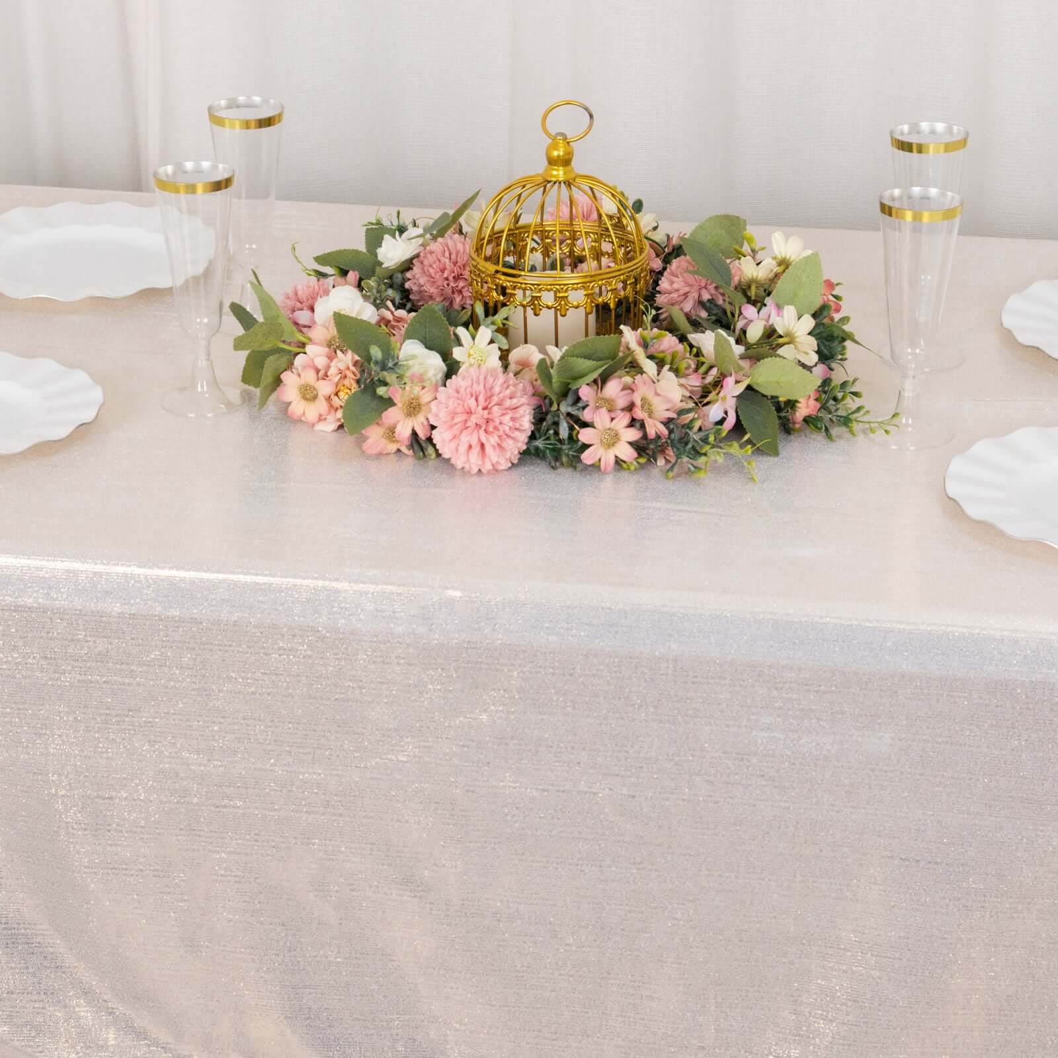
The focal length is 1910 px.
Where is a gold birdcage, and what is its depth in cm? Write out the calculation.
Position in the image: (561, 252)
Edge pixels: (553, 104), (565, 343)
Size in pixels = √((565 - 553)² + (343 - 104)²) = 239 px
Physical size ≈ 17.7 cm
Depth = focal length × physical size / size in pixels = 1910 × 17.7 / 239 = 141.5 cm
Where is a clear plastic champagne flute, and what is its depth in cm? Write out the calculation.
Position in the image: (918, 297)
Edge pixels: (913, 449), (920, 188)
Size in pixels = √((920 - 913)² + (449 - 188)²) = 261 px
Physical size ≈ 17.8 cm
Depth = focal length × physical size / size in pixels = 1910 × 17.8 / 261 = 130.3 cm
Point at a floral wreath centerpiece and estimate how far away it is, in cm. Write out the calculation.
Position in the image: (580, 394)
Edge pixels: (241, 336), (855, 341)
Size in pixels = √((855 - 241)² + (341 - 336)²) = 614 px
Physical size ≈ 44.2 cm
Depth = focal length × physical size / size in pixels = 1910 × 44.2 / 614 = 137.5 cm
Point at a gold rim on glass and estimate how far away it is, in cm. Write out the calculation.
Position in the image: (918, 198)
Edge pixels: (878, 203), (962, 206)
Size in pixels = √((962 - 878)² + (206 - 203)²) = 84 px
Physical size ≈ 5.6 cm
Depth = focal length × physical size / size in pixels = 1910 × 5.6 / 84 = 127.3 cm
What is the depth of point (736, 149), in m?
2.01
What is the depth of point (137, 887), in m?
1.33
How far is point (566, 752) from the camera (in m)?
1.25
